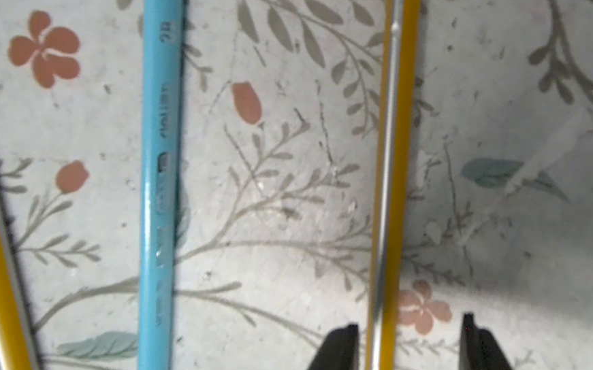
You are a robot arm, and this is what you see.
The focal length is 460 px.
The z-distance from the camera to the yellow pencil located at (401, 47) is 9.3 cm.
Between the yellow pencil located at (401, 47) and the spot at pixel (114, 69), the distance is 6.7 cm.
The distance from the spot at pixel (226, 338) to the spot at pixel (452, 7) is 9.8 cm.
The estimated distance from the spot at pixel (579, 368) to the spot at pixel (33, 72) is 14.7 cm.
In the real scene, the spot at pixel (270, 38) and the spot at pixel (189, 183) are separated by 4.0 cm, point to point.
